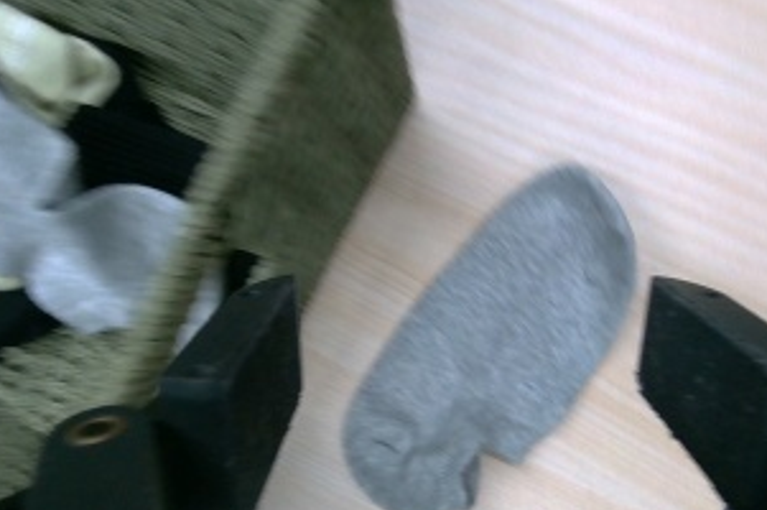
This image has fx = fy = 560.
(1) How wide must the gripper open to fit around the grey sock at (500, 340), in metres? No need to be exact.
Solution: Around 0.08 metres across.
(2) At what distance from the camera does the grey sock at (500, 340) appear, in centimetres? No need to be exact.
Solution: 23 centimetres from the camera.
